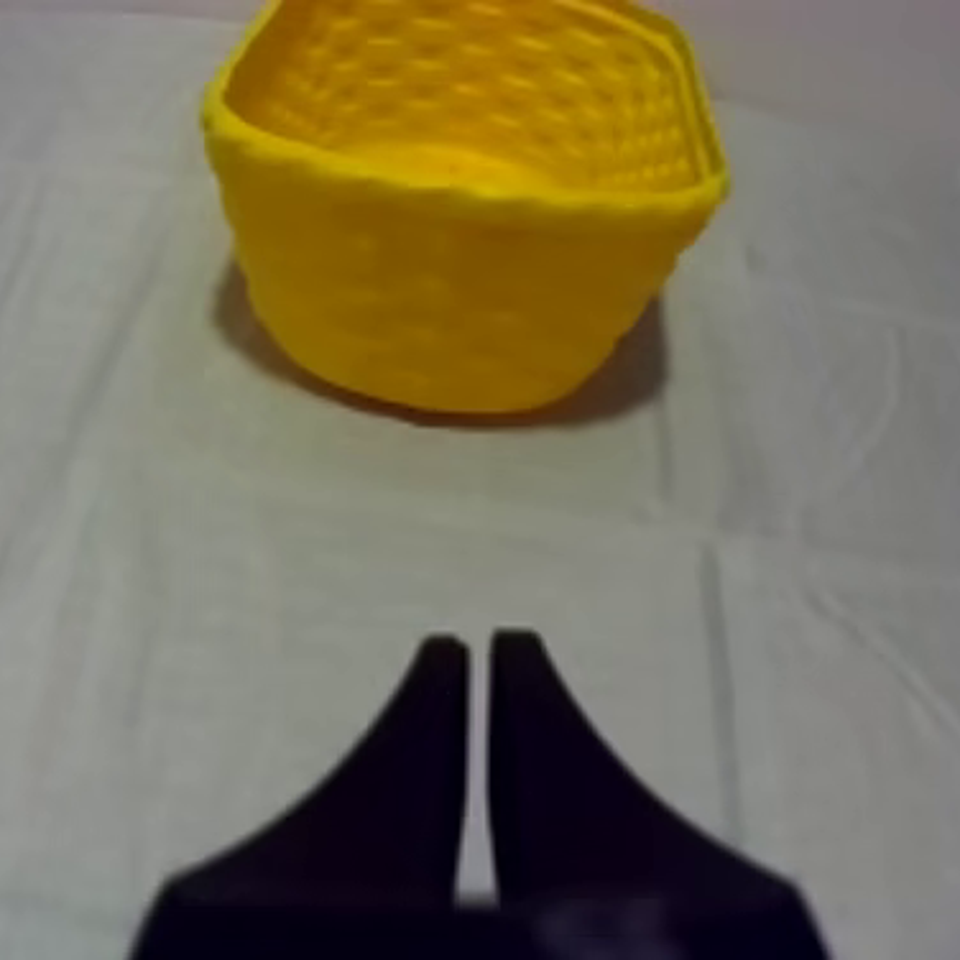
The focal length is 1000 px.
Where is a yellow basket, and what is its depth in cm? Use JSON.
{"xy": [476, 261], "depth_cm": 30.0}
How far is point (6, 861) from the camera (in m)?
0.227
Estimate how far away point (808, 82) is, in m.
0.603
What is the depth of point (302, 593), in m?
0.305
